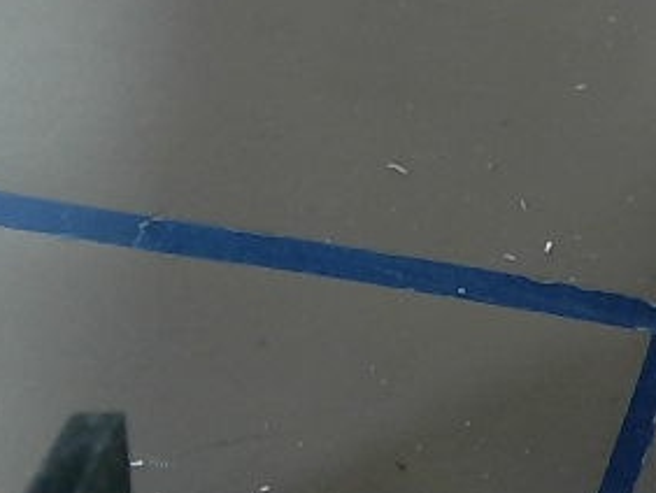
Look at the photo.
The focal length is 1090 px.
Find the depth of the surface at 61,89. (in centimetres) 26.4 cm.
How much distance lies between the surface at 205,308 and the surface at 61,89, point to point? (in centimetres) 6.9 cm.
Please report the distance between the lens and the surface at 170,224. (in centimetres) 28.0 cm.
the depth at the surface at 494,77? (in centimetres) 25.7 cm.
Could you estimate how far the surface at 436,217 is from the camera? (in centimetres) 27.5 cm.
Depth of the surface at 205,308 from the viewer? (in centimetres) 29.1 cm.
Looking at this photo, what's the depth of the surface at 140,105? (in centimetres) 26.5 cm.
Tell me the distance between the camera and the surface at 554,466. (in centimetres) 31.0 cm.
